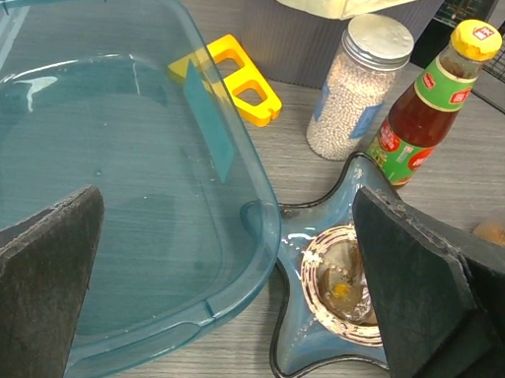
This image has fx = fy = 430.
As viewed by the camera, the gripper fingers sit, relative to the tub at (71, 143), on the right.
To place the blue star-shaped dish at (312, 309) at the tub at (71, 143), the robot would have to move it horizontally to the left in the image.
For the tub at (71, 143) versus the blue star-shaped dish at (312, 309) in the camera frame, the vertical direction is up.
